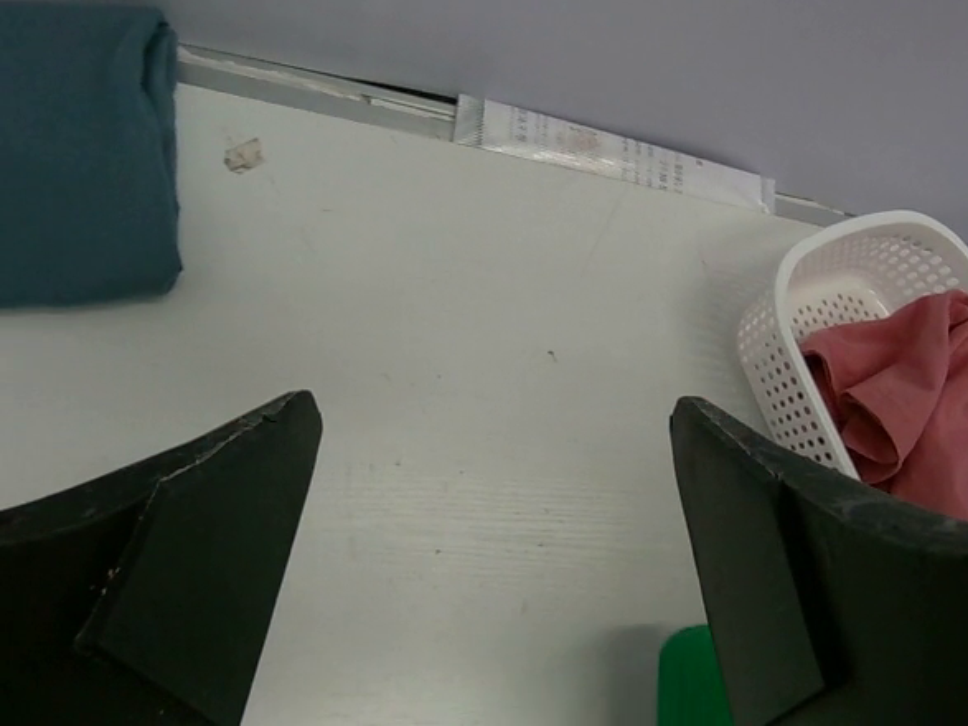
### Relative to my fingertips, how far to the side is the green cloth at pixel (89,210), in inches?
left 10 in

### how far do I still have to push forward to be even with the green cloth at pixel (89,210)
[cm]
~22 cm

